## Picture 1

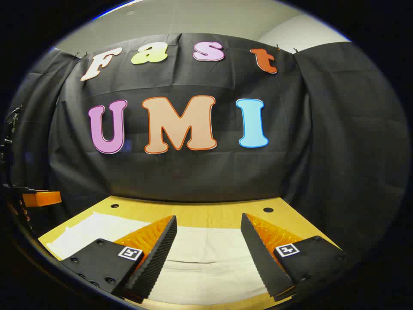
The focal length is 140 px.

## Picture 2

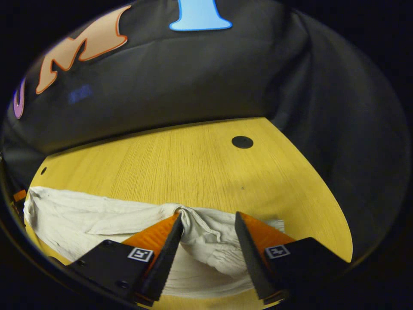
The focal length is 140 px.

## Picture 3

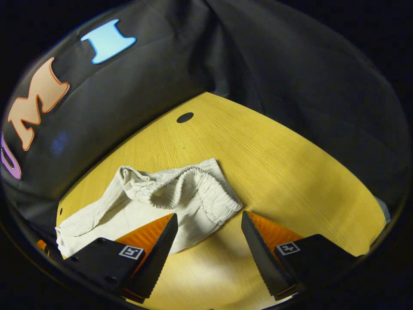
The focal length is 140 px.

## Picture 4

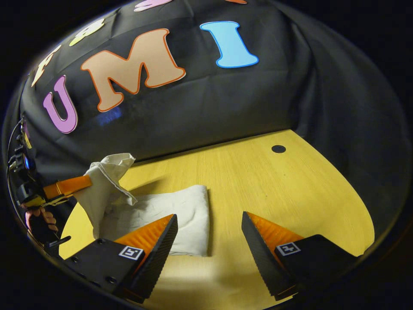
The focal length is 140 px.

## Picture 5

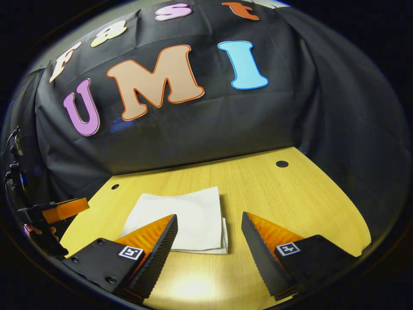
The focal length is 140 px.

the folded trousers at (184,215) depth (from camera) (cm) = 36.0
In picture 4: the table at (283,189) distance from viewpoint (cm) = 31.2
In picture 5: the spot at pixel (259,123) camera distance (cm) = 55.4
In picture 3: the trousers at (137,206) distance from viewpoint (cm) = 20.2
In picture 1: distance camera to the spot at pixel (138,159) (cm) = 60.8
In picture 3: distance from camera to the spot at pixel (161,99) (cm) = 38.4
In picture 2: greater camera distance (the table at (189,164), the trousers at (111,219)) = table
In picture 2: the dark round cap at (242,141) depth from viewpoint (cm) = 34.5
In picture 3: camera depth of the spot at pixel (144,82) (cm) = 32.1
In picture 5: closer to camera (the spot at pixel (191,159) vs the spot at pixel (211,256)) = spot at pixel (211,256)
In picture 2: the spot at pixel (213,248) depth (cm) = 13.8
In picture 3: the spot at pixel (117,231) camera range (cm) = 17.5
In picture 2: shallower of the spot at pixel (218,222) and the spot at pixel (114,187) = spot at pixel (218,222)
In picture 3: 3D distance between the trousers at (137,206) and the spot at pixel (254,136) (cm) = 26.3
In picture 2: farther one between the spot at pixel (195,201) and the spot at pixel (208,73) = spot at pixel (208,73)
